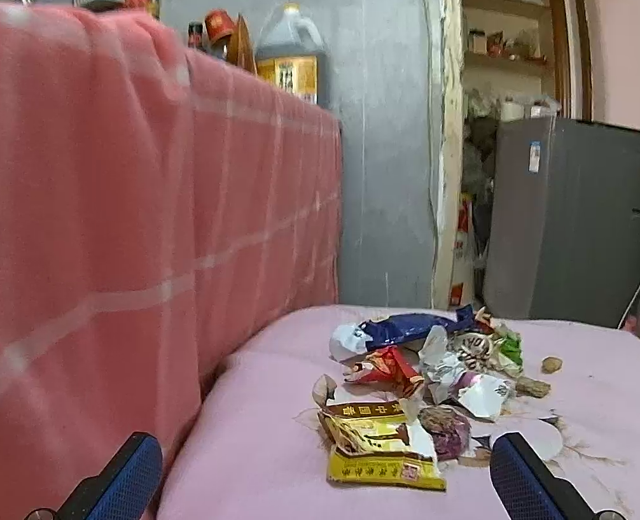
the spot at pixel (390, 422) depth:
21 centimeters.
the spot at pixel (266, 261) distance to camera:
38 centimeters.
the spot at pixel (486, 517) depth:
16 centimeters.
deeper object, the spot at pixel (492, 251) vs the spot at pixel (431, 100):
The spot at pixel (492, 251).
